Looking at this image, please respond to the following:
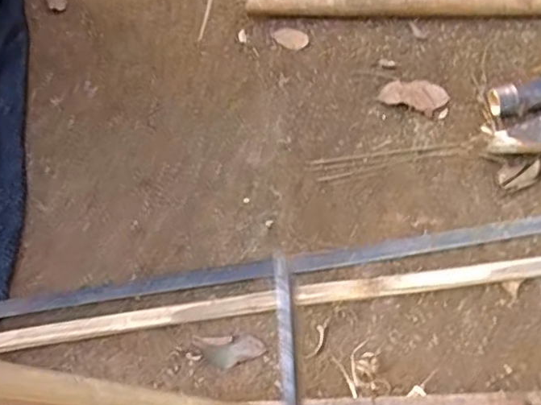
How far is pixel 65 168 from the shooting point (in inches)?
36.86

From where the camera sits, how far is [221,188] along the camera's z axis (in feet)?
2.896

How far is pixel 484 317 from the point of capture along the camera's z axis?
75.1cm

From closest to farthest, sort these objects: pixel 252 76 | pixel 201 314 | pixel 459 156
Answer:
pixel 201 314, pixel 459 156, pixel 252 76

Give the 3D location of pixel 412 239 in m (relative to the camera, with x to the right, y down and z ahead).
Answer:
(0.195, 0.050, 0.802)

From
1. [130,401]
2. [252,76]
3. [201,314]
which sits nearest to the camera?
[130,401]

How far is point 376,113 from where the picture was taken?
3.041ft

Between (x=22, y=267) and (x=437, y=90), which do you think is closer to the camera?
(x=22, y=267)

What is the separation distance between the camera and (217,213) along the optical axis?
2.826 ft

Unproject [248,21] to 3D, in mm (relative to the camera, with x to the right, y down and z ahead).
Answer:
(-38, -323, 1028)

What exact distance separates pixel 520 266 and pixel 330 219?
10.23 inches

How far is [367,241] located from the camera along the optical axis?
81.2 cm

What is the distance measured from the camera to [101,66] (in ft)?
3.364

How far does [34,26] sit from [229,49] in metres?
0.370

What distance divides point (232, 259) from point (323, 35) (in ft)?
1.452

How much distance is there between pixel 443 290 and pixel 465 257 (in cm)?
6.1

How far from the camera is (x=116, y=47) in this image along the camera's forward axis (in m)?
1.052

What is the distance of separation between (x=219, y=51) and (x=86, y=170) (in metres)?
0.305

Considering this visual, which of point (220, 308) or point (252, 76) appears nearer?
point (220, 308)

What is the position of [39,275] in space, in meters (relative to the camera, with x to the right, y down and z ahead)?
(-0.321, 0.101, 0.844)

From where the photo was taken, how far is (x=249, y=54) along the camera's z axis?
3.309 ft

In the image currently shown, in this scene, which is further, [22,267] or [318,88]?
[318,88]

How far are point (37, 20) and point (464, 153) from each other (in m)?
0.801
